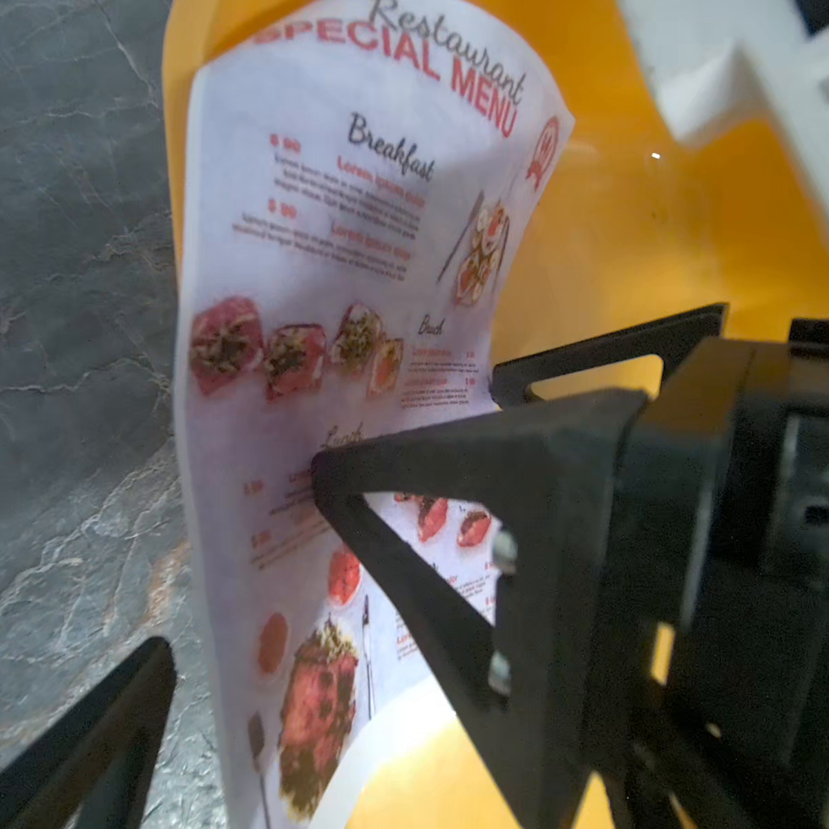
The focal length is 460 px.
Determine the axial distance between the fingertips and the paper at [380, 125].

66 mm

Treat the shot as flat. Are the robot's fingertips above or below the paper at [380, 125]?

below

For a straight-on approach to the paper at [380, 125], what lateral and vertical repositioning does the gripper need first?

1 mm to the right, 93 mm up

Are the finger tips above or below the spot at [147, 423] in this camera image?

below

